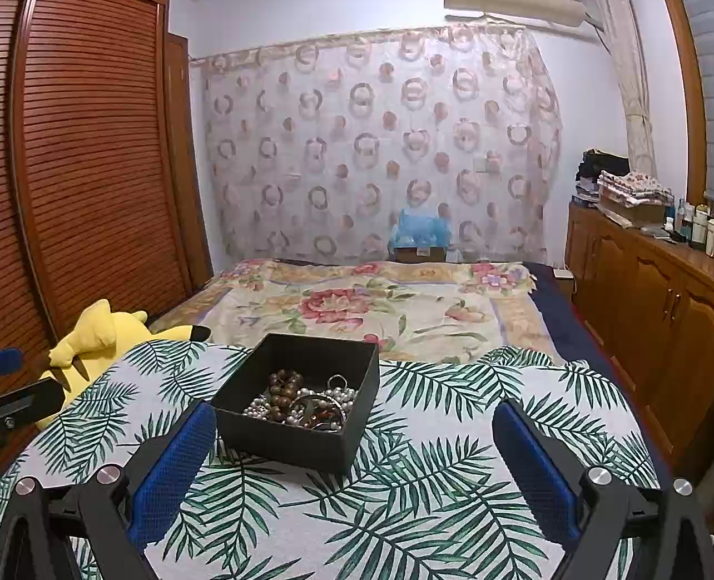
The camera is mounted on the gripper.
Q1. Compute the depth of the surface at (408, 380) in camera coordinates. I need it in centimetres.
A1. About 37.2 centimetres

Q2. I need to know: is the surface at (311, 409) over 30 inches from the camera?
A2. No

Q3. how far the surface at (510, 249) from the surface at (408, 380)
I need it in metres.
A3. About 1.932 metres

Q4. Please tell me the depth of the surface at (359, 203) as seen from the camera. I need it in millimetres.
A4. About 2141 millimetres

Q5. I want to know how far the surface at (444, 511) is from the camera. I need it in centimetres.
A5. About 21.7 centimetres

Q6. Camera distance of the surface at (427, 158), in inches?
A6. About 77.7 inches

